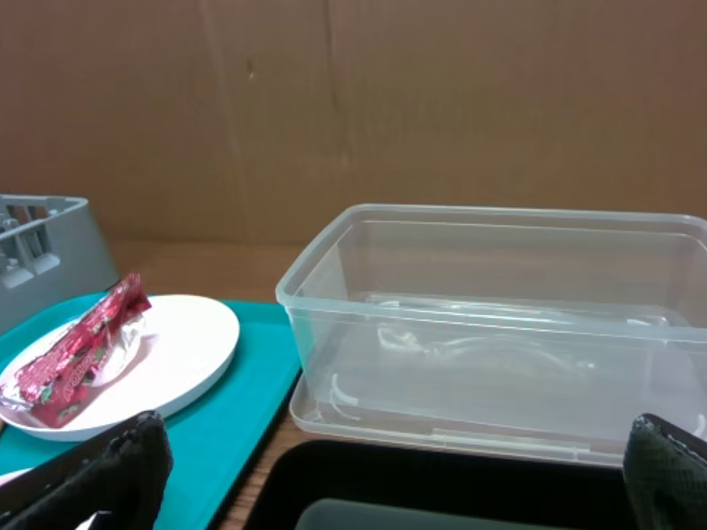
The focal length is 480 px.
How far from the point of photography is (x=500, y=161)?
0.559 metres

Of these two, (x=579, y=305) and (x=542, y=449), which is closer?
(x=542, y=449)

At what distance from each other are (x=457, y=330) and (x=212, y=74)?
18.52 inches

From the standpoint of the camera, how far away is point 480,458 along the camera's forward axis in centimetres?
26.0

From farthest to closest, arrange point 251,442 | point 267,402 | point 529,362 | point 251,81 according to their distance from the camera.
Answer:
1. point 251,81
2. point 267,402
3. point 251,442
4. point 529,362

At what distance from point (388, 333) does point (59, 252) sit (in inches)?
16.09

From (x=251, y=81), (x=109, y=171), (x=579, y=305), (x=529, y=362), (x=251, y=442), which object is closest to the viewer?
(x=529, y=362)

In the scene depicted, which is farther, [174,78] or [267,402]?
[174,78]

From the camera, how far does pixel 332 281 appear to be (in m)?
0.418

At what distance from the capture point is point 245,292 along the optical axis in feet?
1.828

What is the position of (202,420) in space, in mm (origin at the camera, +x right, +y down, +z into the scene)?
(-113, 118, 372)

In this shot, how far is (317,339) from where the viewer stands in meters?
0.331

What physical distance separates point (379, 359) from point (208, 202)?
17.19 inches

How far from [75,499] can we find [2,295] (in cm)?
50.3

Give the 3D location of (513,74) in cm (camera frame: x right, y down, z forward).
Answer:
(17.7, -21.1, 51.3)

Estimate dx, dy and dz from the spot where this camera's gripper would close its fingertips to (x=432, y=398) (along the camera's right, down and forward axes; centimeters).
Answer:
(4.8, 6.0, 24.2)

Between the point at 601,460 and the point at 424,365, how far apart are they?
129mm

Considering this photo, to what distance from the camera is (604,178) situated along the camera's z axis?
0.540 metres

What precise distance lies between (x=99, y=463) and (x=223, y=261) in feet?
1.916

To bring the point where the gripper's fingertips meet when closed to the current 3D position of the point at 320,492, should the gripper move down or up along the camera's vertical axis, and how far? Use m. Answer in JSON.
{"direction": "down", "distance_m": 0.104}

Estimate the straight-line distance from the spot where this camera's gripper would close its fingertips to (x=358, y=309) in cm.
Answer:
20.6

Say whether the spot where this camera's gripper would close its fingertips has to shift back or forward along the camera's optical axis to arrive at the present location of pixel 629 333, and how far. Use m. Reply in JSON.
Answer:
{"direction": "forward", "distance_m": 0.158}

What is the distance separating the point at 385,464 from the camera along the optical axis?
0.276 metres

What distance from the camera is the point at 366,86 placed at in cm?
55.7

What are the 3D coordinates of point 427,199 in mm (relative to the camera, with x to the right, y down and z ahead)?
(96, -83, 602)

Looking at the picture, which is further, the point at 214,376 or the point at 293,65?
the point at 293,65

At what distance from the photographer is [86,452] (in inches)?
3.04
